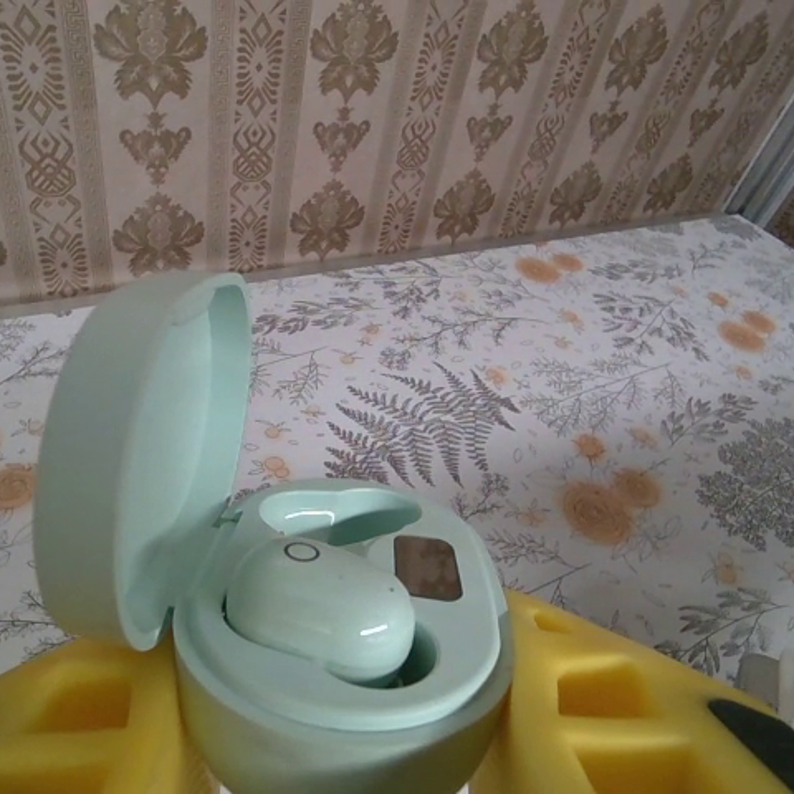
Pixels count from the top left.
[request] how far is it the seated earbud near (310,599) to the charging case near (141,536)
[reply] About 0.025 m
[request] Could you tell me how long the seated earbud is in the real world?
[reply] About 0.020 m
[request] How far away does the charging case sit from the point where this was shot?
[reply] About 0.080 m
